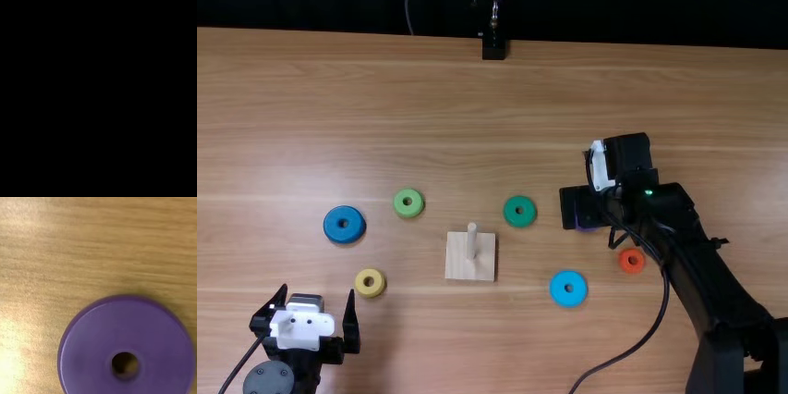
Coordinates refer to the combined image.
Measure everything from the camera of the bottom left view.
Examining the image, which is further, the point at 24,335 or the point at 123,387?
the point at 24,335

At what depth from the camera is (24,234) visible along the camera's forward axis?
0.161 m

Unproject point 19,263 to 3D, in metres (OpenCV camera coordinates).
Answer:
(-0.048, -0.020, 0.160)

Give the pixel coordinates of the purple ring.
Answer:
(126, 363)

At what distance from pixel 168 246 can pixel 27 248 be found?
0.085m

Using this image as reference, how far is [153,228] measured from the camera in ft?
0.501

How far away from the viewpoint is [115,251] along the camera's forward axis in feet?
0.507

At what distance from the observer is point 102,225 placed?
0.156 meters

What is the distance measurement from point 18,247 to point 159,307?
9.3 cm

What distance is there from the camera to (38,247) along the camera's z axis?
159mm

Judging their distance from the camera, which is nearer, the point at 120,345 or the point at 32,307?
the point at 120,345

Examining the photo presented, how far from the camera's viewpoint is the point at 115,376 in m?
0.134

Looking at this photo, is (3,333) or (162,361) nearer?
(162,361)

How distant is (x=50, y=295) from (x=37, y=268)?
18mm

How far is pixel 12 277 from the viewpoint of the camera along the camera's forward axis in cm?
16.1

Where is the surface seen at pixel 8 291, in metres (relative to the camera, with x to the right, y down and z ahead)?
(-0.056, -0.002, 0.161)

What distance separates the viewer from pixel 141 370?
0.132 metres
